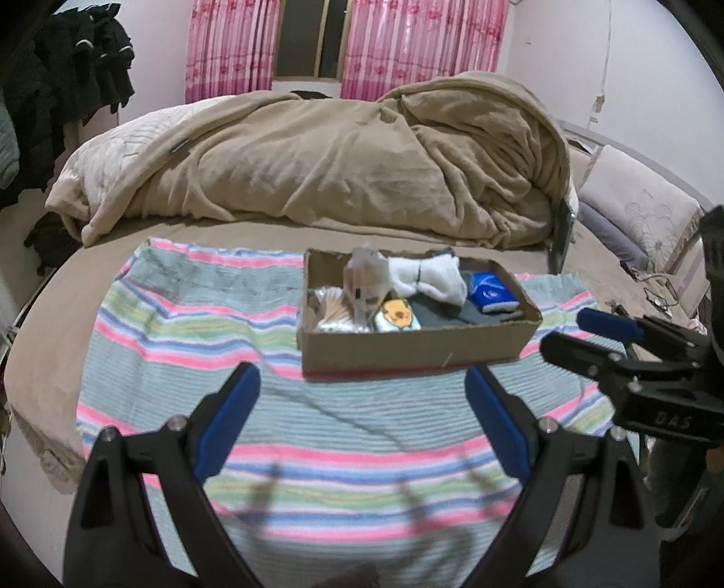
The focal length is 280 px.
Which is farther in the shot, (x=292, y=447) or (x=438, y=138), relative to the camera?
(x=438, y=138)

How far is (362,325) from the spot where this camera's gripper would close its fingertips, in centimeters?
13.4

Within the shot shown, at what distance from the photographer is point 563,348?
0.389 feet

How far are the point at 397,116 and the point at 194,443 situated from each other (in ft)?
2.390

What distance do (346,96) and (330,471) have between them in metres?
2.839

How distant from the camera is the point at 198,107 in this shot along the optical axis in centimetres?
44.5

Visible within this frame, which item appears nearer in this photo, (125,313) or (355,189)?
(125,313)

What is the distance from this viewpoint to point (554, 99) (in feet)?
4.729

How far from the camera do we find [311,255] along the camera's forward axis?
304 millimetres

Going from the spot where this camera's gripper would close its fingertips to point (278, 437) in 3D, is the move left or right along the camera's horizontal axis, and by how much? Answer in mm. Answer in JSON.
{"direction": "left", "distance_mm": 66}

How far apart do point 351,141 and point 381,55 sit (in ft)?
7.852

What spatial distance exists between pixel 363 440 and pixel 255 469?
0.093 metres

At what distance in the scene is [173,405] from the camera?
0.209m

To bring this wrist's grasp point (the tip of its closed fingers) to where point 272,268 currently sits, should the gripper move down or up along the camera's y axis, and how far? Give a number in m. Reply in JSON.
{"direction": "up", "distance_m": 0.067}

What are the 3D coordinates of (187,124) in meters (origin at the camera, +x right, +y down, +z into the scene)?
(-0.351, -0.342, 0.404)

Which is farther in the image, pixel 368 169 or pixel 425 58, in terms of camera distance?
pixel 425 58

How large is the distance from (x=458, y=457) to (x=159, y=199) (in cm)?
62.2

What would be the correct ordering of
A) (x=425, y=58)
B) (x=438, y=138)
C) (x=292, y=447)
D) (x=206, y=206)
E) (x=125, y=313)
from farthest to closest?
(x=425, y=58)
(x=438, y=138)
(x=206, y=206)
(x=125, y=313)
(x=292, y=447)

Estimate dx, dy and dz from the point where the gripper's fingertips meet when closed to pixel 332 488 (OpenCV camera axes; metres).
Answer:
(-0.021, 0.112, 0.040)

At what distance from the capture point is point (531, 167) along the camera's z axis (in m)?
0.510

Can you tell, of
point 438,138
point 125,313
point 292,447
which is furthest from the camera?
point 438,138

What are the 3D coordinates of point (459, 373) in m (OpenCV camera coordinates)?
(0.105, 0.086, 0.272)

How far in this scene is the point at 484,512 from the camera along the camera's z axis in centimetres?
14.6

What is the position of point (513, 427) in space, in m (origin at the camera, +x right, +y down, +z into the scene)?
(0.048, 0.042, 0.070)

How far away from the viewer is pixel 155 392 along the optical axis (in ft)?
0.685

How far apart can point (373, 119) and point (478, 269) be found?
0.516 metres

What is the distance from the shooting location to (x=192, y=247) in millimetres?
332
